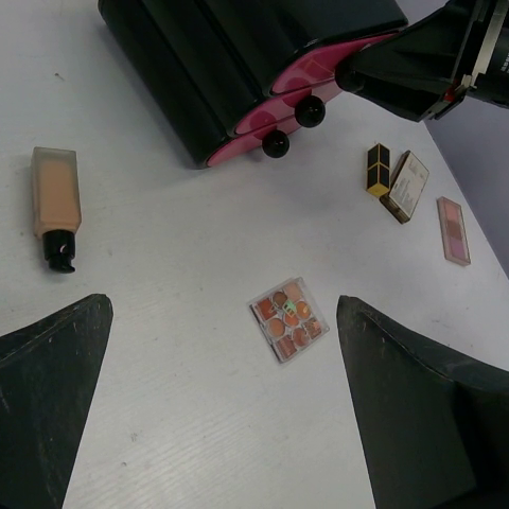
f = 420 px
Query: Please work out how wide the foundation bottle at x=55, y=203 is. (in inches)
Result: 1.3 inches, roughly.
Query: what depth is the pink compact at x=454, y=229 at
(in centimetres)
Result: It's about 64.0 centimetres away.
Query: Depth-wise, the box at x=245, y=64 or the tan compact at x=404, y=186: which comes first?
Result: The box.
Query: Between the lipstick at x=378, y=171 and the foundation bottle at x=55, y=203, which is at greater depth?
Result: The lipstick is the more distant one.
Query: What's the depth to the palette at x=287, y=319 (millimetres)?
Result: 425 millimetres, roughly.
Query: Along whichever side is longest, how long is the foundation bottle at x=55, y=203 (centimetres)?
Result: I make the foundation bottle at x=55, y=203 about 10.0 centimetres.
